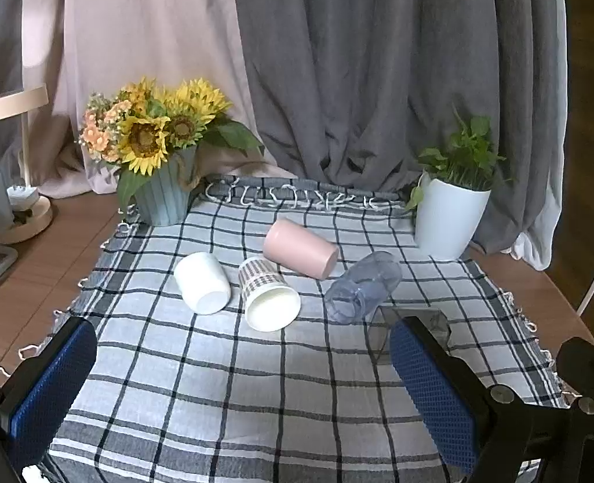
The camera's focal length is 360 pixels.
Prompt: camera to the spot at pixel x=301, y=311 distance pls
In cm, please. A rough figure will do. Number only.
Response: 50

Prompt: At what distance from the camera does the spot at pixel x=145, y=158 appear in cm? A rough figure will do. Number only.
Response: 50

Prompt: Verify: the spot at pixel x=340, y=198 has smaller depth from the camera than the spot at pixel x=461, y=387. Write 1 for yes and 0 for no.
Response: 0

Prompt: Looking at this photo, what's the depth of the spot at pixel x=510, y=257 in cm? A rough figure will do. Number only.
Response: 69

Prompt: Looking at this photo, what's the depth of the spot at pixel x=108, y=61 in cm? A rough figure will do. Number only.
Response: 56

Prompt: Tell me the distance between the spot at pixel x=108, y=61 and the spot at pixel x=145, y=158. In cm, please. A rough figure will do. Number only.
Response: 27

